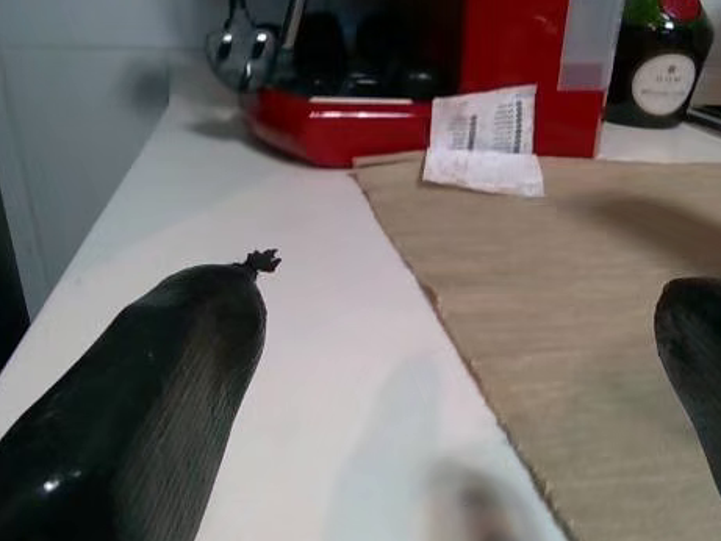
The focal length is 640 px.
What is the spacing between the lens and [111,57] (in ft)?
1.847

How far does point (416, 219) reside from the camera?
1.060 ft

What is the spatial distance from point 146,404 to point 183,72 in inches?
22.19

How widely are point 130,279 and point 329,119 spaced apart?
0.565 ft

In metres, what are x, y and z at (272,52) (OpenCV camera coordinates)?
(-0.056, -0.140, 0.406)

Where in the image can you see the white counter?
(299, 327)

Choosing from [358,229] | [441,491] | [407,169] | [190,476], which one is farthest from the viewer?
[407,169]

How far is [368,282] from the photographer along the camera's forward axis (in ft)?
0.862

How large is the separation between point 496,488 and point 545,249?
0.510 ft

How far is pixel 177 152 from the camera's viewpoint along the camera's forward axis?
0.429m

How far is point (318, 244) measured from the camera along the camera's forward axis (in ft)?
0.977

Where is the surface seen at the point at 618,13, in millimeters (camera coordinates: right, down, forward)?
(174, -173, 406)

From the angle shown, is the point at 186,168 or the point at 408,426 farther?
the point at 186,168

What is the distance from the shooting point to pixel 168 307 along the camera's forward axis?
79 mm

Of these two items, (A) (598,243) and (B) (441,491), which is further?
(A) (598,243)

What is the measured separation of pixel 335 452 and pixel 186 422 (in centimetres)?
10.4

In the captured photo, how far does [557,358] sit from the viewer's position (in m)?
0.212

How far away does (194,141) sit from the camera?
45.2 cm
